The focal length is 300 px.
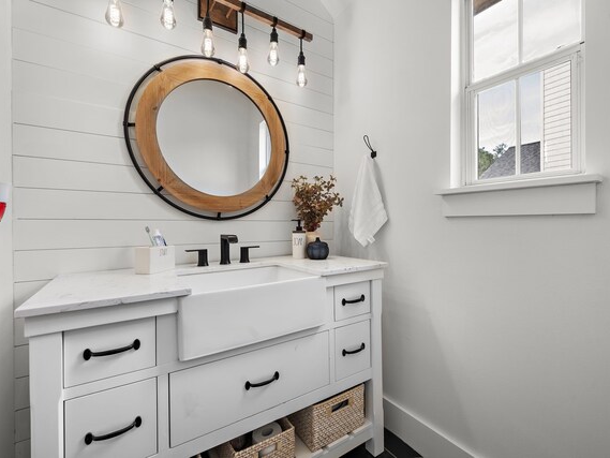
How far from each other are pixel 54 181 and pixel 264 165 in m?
0.99

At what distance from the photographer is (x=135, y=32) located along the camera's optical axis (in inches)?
56.3

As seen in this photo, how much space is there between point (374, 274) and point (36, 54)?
1743mm

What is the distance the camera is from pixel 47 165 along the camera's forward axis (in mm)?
1245

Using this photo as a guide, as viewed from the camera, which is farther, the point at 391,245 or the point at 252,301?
the point at 391,245

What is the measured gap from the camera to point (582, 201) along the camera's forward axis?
1.01 m

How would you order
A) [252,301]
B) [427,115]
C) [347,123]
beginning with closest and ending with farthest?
[252,301]
[427,115]
[347,123]

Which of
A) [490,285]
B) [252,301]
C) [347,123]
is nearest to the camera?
[252,301]

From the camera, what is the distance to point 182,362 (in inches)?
39.3

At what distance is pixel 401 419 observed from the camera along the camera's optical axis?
1651mm

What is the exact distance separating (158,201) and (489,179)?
1557mm

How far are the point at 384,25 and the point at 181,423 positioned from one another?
2147 mm

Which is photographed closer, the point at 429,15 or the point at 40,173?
the point at 40,173

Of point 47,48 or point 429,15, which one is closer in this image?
point 47,48

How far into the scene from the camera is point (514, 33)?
1.28m

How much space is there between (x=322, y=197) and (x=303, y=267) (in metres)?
0.60

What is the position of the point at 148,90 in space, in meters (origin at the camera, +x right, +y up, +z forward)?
(-0.74, 0.66, 1.43)

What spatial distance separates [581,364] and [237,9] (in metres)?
2.17

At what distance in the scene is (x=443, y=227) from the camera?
1.46m

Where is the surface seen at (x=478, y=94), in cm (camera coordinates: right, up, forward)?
(81, 62, 141)

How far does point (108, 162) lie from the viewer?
1371mm

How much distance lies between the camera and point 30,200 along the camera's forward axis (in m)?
1.21

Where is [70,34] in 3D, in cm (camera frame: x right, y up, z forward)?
(-100, 83, 129)
